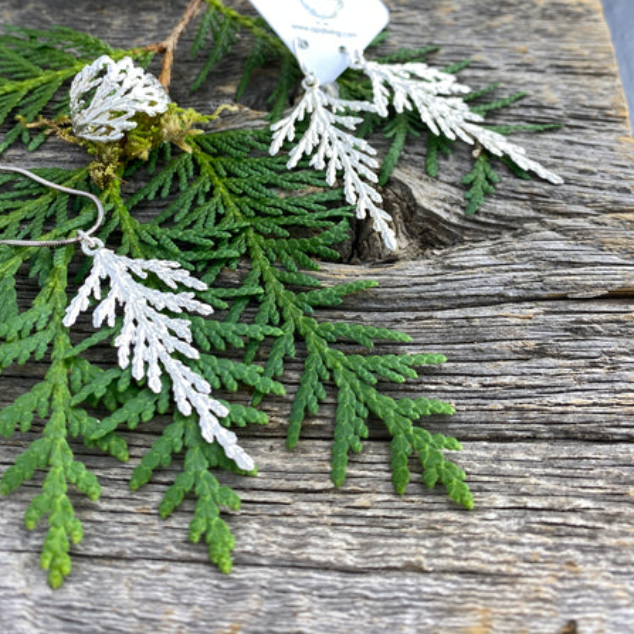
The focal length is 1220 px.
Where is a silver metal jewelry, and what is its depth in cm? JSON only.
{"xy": [440, 107], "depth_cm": 24.1}
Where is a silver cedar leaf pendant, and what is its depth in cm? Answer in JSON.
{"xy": [156, 332], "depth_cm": 19.9}
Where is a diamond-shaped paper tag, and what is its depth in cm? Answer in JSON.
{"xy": [317, 3], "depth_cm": 25.4}
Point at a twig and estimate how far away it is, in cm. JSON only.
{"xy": [185, 20], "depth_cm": 24.8}
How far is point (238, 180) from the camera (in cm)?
22.8
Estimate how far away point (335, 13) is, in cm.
25.5
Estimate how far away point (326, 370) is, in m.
0.201
